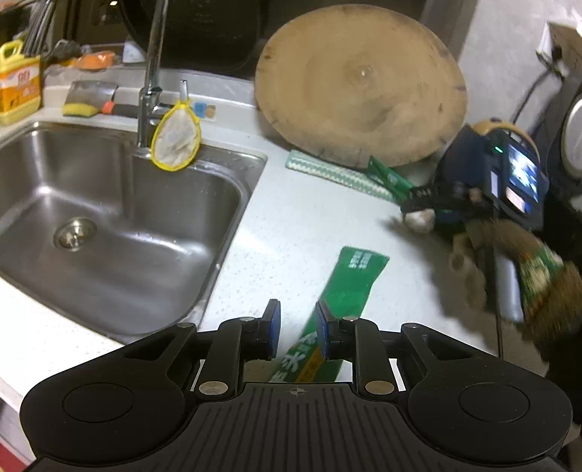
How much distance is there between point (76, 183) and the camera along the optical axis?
0.55 meters

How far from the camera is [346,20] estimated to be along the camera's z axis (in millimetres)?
401

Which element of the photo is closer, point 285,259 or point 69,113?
point 285,259

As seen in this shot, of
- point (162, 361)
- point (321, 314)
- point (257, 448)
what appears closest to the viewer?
point (257, 448)

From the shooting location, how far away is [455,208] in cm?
27.3

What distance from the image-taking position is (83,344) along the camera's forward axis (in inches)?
6.59

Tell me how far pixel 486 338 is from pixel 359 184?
1.046ft

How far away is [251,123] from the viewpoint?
21.55 inches

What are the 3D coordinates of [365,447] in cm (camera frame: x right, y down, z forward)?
(1.4, 3.9, 4.1)

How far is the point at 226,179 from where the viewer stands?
0.46m

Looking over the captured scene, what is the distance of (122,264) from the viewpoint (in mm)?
489

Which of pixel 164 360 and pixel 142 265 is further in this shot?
pixel 142 265

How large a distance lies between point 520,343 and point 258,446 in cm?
42.2

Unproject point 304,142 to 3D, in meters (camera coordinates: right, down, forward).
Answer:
(0.025, -0.170, 0.498)

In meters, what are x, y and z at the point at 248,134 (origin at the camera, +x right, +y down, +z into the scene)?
(-0.087, -0.208, 0.556)

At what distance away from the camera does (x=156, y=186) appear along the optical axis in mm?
485

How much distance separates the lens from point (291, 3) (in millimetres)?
413

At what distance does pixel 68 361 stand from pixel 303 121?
1.600 ft

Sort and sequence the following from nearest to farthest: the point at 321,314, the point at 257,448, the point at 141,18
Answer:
the point at 257,448
the point at 321,314
the point at 141,18

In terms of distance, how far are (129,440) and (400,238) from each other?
406 mm

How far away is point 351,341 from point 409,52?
0.52 m

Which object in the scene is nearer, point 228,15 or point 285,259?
point 285,259

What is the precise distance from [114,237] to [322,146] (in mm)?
463
